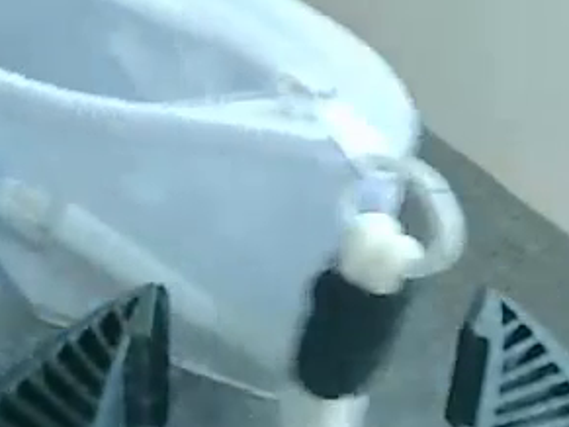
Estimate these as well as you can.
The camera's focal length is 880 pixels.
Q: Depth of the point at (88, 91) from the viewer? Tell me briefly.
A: The distance between the lens and the point at (88, 91) is 19.0cm.
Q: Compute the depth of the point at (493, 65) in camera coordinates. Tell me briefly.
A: The range from the camera to the point at (493, 65) is 51.9cm.
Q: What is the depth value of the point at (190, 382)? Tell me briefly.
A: The point at (190, 382) is at a depth of 34.8cm.
